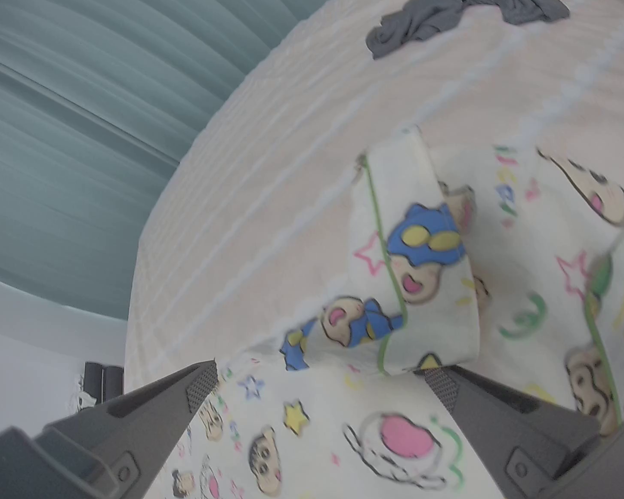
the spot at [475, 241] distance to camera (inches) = 4
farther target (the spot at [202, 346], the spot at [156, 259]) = spot at [156, 259]
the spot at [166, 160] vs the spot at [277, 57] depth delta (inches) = 20
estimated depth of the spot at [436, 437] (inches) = 3
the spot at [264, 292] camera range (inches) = 8
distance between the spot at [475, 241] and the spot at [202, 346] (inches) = 11
